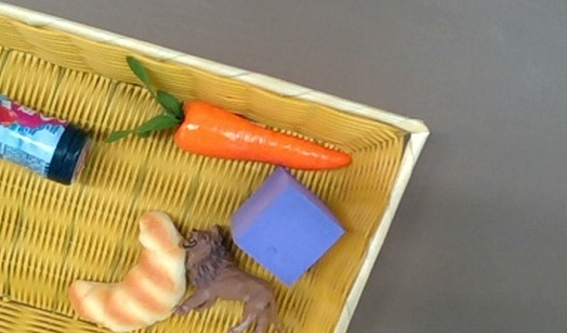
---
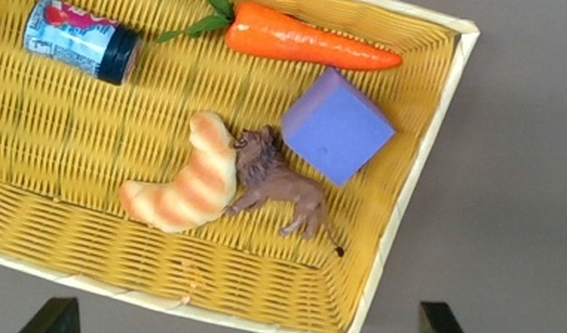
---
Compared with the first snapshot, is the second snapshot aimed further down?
yes
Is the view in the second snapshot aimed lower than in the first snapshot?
yes
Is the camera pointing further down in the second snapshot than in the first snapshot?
yes
